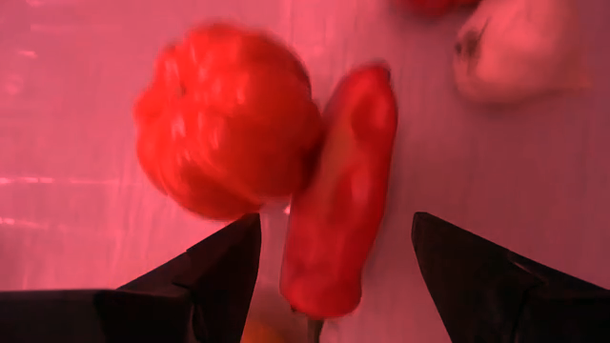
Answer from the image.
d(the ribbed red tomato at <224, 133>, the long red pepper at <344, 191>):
0.05 metres.
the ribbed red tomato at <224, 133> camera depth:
0.10 metres.
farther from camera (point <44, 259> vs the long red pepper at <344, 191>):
Point <44, 259>.
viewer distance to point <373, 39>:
0.17 metres.
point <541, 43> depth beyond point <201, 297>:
0.05 metres.
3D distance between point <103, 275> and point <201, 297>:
0.16 metres.
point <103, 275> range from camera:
0.18 metres.
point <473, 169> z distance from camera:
0.15 metres.
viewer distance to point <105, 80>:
0.19 metres.
